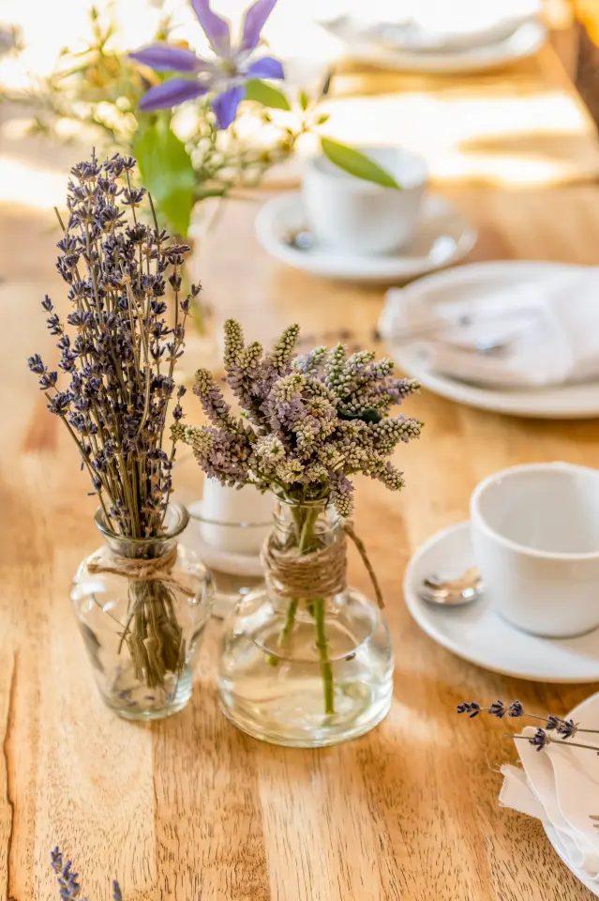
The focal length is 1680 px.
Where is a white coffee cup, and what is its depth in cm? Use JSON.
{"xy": [364, 203], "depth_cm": 135.1}
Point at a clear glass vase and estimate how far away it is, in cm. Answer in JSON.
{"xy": [305, 641], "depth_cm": 89.4}
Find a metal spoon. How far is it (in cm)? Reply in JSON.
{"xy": [452, 588], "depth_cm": 98.8}
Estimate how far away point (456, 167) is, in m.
1.589
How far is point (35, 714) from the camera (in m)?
0.923
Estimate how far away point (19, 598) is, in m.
1.005
